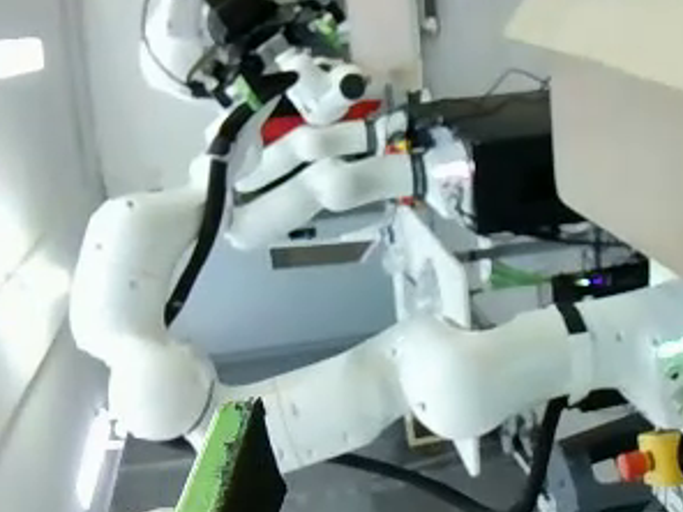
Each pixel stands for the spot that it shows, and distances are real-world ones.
The point at [418, 277] lies at a distance from the point at [677, 469] of about 1.5 meters.
The point at [192, 3] lies at a distance from the point at [504, 121] of about 1.4 meters.
The point at [326, 319] lies at a distance from the point at [529, 326] of about 4.6 meters.
The picture puts the point at [534, 211] at a depth of 2.1 meters.
Compared with the point at [529, 326], the point at [326, 319] is farther from the lens by 4.6 meters.
The depth of the point at [677, 469] is 1.0 meters.
Relative to the camera, the point at [192, 3] sits at a depth of 0.9 meters.
